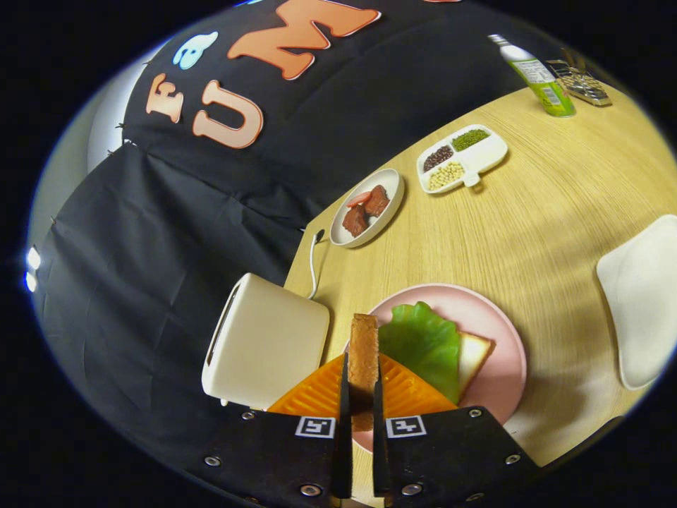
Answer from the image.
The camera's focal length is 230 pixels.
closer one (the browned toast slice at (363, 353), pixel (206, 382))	The browned toast slice at (363, 353)
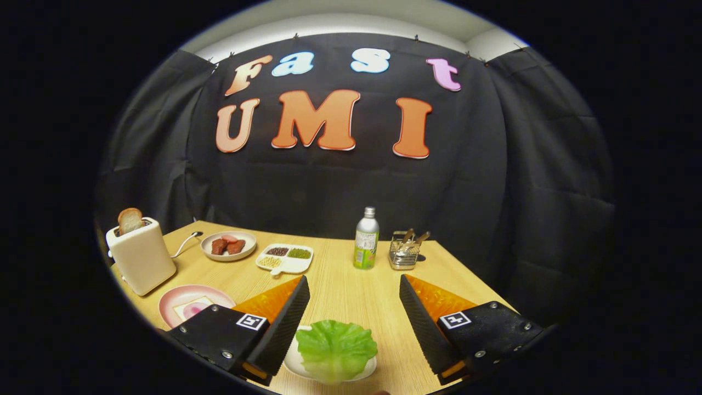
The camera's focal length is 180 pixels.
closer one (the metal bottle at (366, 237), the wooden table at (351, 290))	The wooden table
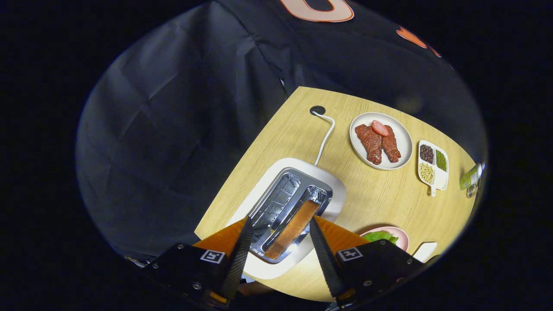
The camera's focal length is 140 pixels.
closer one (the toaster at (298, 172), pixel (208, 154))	The toaster at (298, 172)
